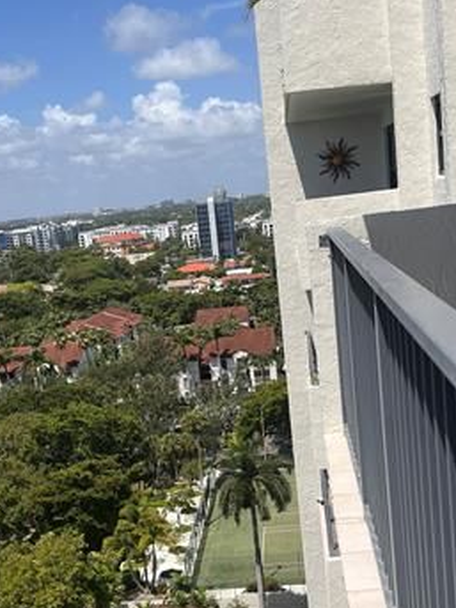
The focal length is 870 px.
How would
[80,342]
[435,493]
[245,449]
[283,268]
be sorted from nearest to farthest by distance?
[435,493]
[283,268]
[245,449]
[80,342]

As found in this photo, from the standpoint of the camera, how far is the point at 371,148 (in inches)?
425

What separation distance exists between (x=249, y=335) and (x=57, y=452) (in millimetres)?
24025

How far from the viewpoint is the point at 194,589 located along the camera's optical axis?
2365cm

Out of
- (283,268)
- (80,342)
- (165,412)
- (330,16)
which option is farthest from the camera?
(80,342)

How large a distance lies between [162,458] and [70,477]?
7.27 metres

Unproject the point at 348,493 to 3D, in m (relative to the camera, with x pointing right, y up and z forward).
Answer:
(0.63, -0.98, 4.43)

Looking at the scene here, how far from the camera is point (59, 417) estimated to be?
32.6 meters

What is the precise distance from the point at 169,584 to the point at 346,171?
778 inches

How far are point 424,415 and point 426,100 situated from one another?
6496mm

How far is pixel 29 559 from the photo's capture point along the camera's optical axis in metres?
21.9

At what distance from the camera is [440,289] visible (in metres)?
4.50

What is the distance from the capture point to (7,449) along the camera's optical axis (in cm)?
3127

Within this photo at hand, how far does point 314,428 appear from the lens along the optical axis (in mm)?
9268

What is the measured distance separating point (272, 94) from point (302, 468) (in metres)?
4.28

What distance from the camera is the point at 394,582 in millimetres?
2882

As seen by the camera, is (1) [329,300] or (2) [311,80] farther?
(2) [311,80]

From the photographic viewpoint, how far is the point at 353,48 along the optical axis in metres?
8.17

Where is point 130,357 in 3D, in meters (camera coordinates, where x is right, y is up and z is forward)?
(-5.46, -2.99, 48.25)

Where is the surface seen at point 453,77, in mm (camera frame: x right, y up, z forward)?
(1631, 1634, 6495)

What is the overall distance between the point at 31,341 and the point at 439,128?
53.7 metres

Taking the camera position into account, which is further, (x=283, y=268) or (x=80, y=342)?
(x=80, y=342)

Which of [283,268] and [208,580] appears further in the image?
[208,580]
